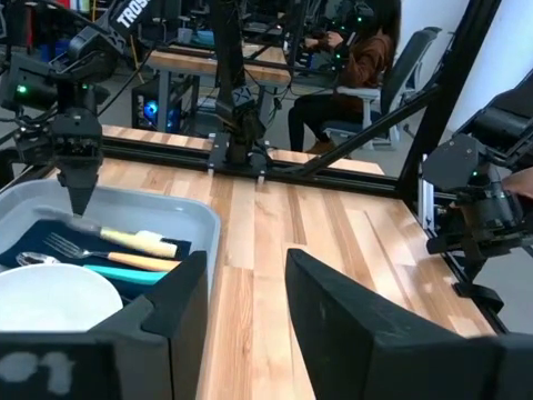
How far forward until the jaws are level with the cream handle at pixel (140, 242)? About 365 millimetres.
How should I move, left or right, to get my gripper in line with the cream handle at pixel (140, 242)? Left.
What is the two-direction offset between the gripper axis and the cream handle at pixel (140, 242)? Left by 121 millimetres, down by 171 millimetres.
